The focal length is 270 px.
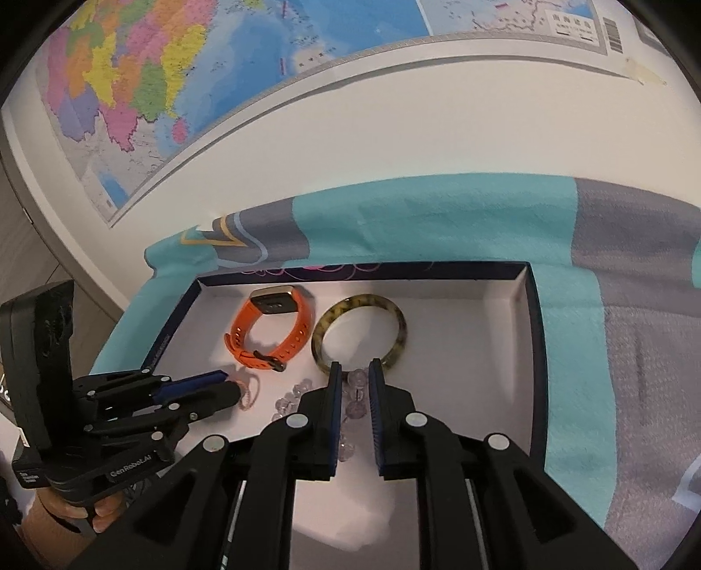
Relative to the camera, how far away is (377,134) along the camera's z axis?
0.184 meters

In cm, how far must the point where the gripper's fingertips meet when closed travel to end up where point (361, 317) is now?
5.8

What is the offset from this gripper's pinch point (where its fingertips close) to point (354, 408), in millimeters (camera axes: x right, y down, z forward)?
(0, 20, 7)

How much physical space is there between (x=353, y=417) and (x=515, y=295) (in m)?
0.119

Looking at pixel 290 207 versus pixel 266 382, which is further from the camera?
pixel 290 207

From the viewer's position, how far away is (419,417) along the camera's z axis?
7.7 cm

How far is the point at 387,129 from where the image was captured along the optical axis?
0.177 metres

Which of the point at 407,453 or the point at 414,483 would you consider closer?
the point at 407,453

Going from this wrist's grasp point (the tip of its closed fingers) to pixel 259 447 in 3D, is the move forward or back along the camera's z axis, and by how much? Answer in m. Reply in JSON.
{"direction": "back", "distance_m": 0.066}

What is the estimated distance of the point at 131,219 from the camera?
1.328 ft

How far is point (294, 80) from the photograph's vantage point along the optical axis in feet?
0.519

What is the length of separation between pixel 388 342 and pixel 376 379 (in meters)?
0.059

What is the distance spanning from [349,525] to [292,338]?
118 mm

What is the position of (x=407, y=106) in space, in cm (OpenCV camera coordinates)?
(4.1, -14.5, 15.6)

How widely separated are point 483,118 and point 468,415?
194 mm

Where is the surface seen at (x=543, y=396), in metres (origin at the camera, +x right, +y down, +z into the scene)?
(0.079, 0.038, 0.085)

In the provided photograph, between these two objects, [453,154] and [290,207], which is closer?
[453,154]

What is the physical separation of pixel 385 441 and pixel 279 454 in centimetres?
3.1

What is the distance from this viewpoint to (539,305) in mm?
108

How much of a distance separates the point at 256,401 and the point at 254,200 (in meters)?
0.223

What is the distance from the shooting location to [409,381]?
0.141 metres

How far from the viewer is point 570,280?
132 millimetres

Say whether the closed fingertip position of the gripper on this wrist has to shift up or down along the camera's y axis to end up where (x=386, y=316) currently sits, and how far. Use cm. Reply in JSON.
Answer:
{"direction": "up", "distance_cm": 2.8}

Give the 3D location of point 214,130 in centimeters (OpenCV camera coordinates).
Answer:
(-14.6, -18.2, 21.2)

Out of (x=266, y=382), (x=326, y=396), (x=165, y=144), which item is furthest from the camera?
(x=165, y=144)

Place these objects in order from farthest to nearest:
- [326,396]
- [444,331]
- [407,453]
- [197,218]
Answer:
[197,218]
[444,331]
[326,396]
[407,453]

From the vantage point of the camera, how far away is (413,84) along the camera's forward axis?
0.141 metres
